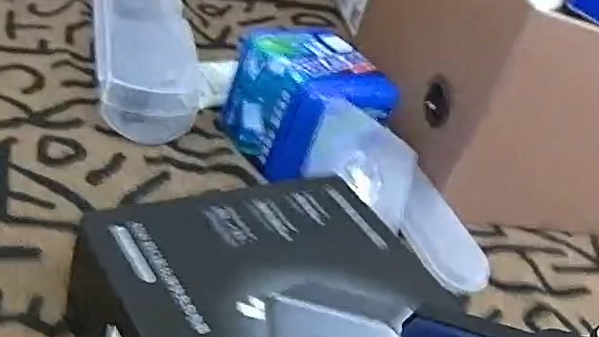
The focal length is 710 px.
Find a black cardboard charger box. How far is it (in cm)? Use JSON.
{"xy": [174, 286], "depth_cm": 16.0}
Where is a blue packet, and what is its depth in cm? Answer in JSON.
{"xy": [290, 73], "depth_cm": 28.4}
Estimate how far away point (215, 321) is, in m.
0.155
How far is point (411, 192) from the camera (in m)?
0.328
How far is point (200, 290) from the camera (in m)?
0.160
